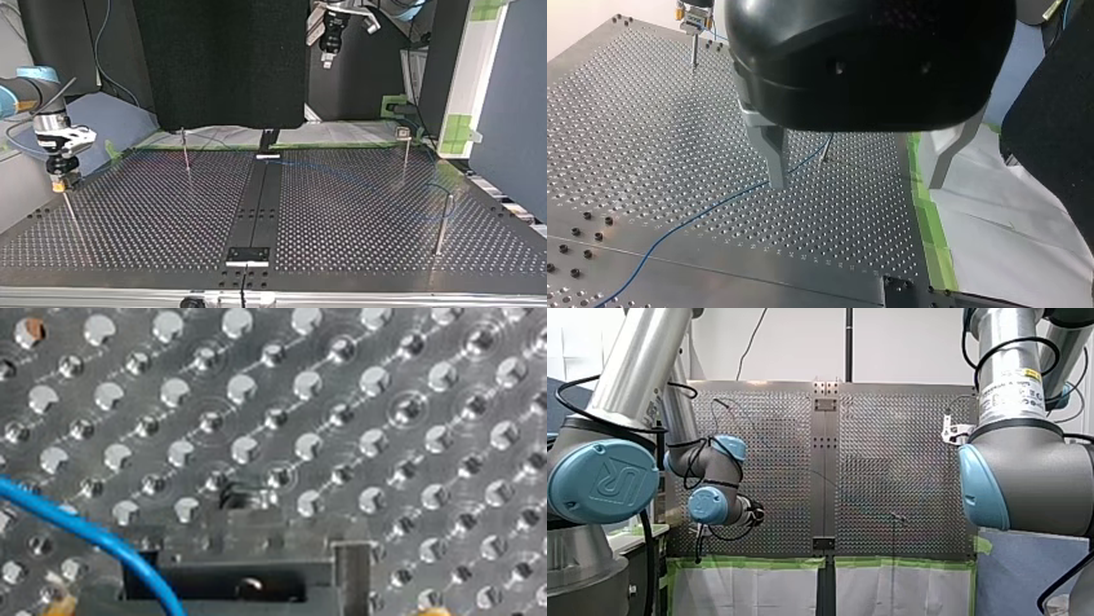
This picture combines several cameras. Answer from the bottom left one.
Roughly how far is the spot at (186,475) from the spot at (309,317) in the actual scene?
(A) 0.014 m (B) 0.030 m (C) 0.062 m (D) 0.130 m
(C) 0.062 m

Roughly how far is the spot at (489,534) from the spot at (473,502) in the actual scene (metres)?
0.013 m.

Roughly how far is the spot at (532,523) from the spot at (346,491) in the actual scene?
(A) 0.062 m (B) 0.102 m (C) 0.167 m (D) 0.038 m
(A) 0.062 m

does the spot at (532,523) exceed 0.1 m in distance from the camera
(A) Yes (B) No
(A) Yes

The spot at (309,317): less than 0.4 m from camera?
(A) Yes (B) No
(A) Yes

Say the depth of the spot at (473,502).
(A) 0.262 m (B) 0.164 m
(A) 0.262 m

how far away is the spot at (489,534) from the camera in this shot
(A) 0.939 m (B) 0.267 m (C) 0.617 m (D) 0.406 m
(B) 0.267 m

